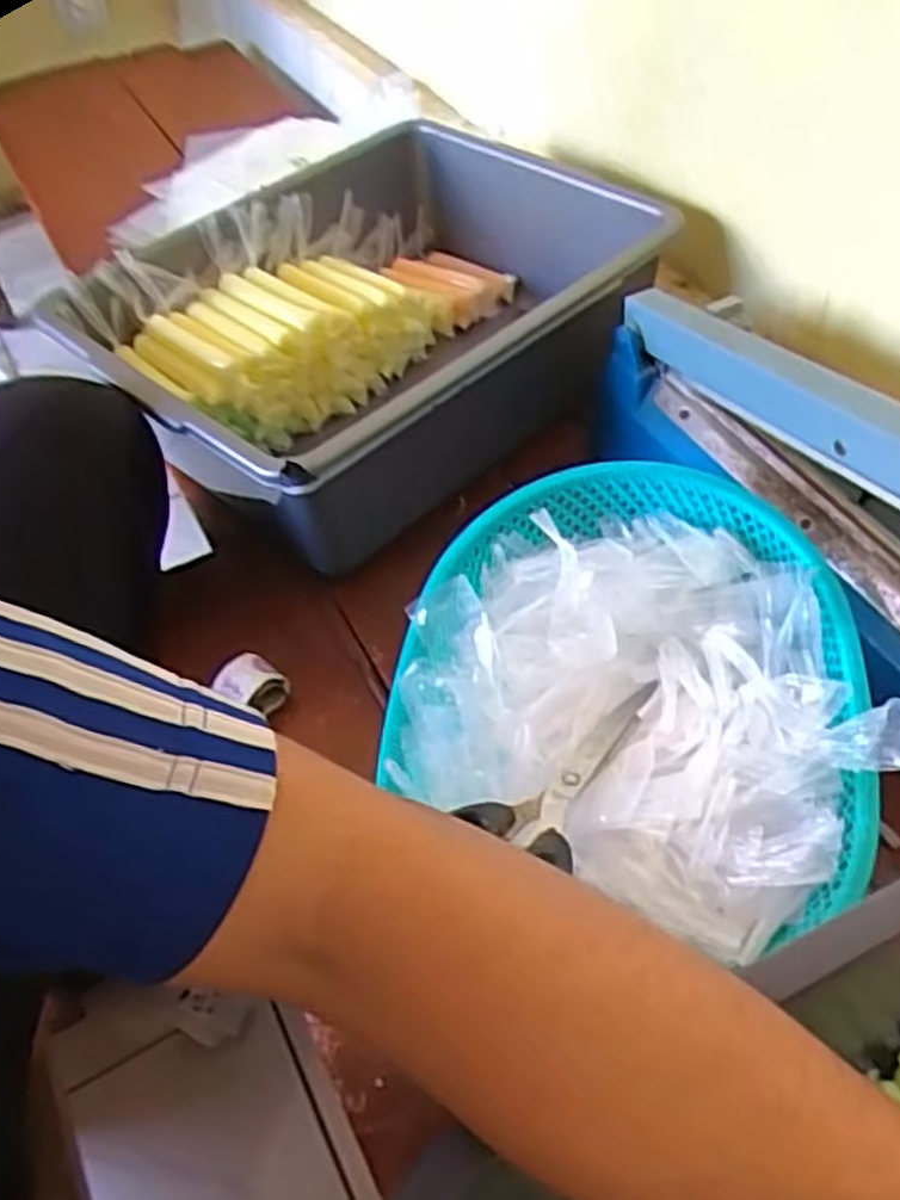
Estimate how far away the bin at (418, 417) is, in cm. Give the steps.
Edges: (188, 479), (607, 180)
Physical size ~ 39.5 cm
Size in the image = sqrt((607 - 188)**2 + (479 - 180)**2) = 515 px
Focal length ~ 960 px
Depth = focal length * physical size / size in the image = 960 * 39.5 / 515 = 73.6 cm
